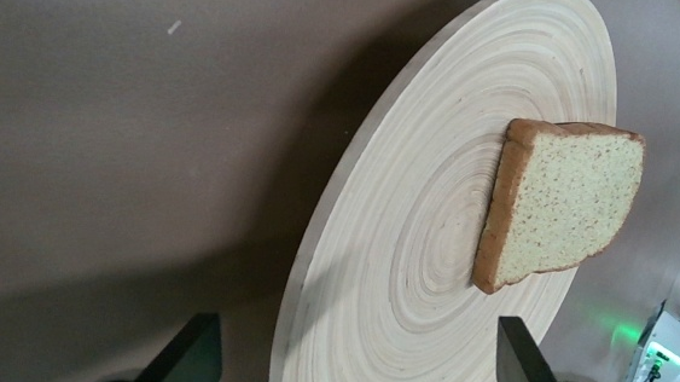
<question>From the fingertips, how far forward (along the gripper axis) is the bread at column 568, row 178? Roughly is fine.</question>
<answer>It's 15 cm.</answer>
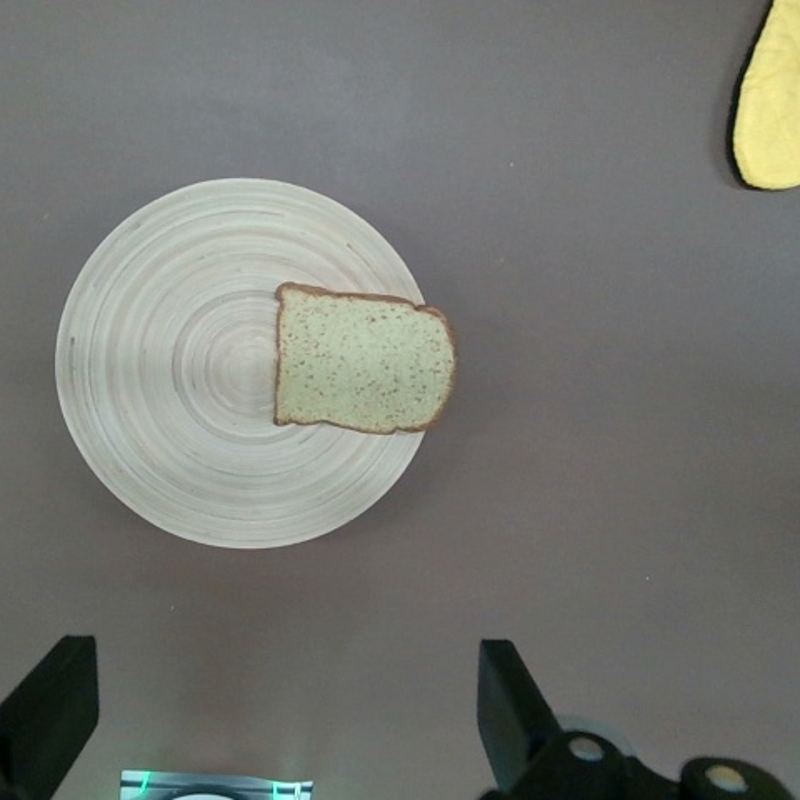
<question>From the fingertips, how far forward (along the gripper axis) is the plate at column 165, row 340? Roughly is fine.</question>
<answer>It's 37 cm.</answer>
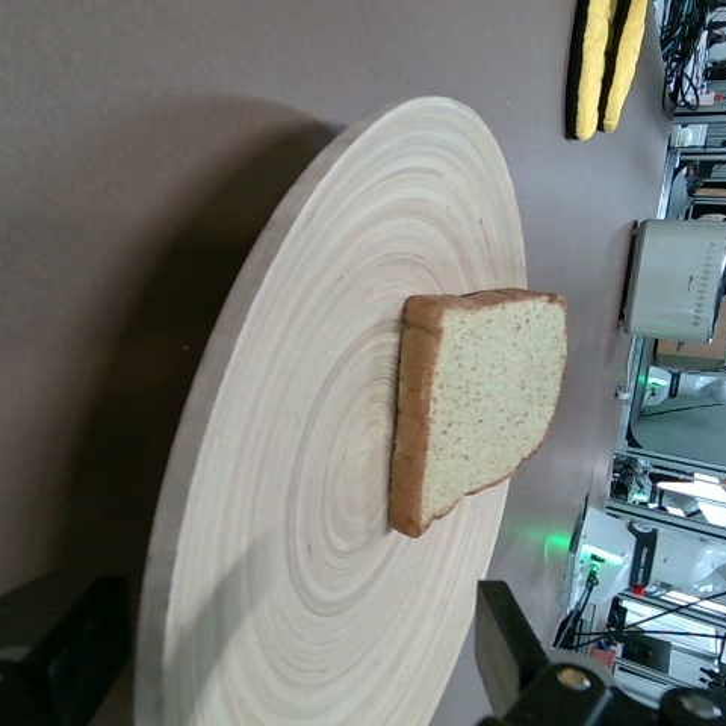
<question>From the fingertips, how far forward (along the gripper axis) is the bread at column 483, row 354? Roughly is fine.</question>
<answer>It's 13 cm.</answer>
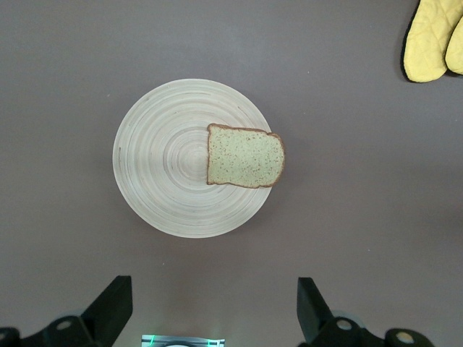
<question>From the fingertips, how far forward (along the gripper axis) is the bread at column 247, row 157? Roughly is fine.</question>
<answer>It's 36 cm.</answer>
